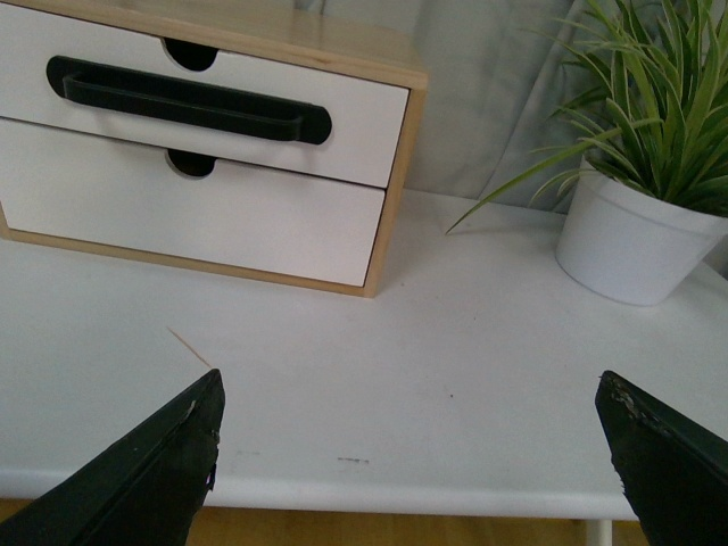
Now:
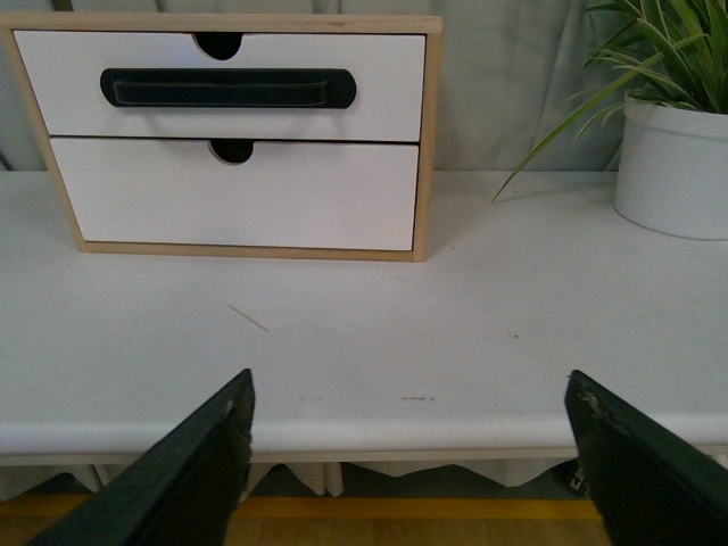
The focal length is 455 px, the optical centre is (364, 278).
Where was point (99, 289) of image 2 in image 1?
[22, 290]
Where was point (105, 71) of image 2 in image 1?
[54, 57]
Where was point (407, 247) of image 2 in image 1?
[359, 283]
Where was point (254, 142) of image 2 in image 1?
[216, 160]
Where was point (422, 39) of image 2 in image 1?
[406, 92]
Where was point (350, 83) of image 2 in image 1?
[326, 122]
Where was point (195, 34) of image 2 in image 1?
[164, 39]
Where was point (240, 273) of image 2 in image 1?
[184, 289]
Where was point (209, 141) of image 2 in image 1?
[167, 151]
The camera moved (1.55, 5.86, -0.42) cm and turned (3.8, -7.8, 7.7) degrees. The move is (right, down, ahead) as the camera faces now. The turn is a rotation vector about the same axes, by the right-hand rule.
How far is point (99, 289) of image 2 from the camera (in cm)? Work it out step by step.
In image 1: (22, 290)
Lens distortion: small
Without the rotation = (22, 290) rotated by (-3.8, 7.8, -7.7) degrees = (115, 356)
Shift in y = 356 - 289 = 67 px
Pixels from centre = 356 - 278 = 78 px
Depth = (focal length · move down - pixels from centre · move ahead) / shift = (455 · 5.86 - 78 · (-0.42)) / 67 = (2666.3 - (-32.76)) / 67 = 2699.06 / 67 = 40.3 cm
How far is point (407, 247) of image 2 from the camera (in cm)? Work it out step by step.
In image 1: (359, 283)
Lens distortion: small
Without the rotation = (359, 283) rotated by (-3.8, 7.8, -7.7) degrees = (424, 310)
Shift in y = 310 - 247 = 63 px
Pixels from centre = 310 - 278 = 32 px
Depth = (focal length · move down - pixels from centre · move ahead) / shift = (455 · 5.86 - 32 · (-0.42)) / 63 = (2666.3 - (-13.44)) / 63 = 2679.74 / 63 = 42.5 cm
